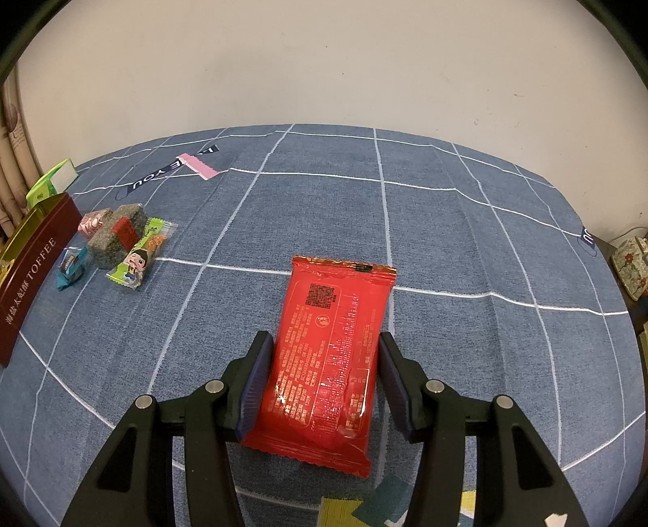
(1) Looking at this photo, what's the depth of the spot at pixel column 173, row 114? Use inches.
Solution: 13.1 in
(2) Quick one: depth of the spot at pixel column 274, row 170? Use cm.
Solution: 23.9 cm
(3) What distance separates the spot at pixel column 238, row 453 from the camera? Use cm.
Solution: 8.9 cm
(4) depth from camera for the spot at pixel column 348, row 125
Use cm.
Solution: 33.2 cm
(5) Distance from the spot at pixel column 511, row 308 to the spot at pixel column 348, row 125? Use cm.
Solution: 33.2 cm
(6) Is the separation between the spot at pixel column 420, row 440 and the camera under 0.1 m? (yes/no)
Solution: Yes
